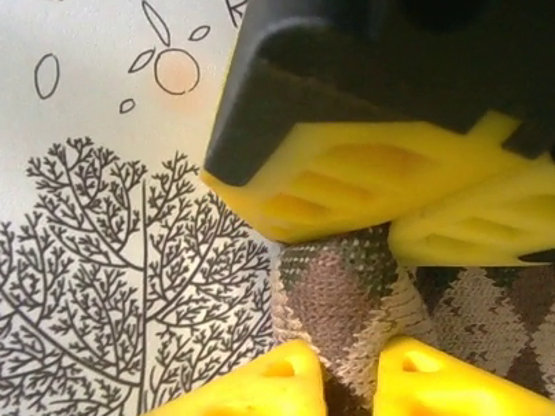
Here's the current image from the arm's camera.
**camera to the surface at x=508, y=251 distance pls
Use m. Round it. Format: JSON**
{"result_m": 0.07}

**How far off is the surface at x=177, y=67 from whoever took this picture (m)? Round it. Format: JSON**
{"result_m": 0.11}

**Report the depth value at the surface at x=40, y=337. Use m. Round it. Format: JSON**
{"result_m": 0.09}

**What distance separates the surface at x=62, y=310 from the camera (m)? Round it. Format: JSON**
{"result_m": 0.10}

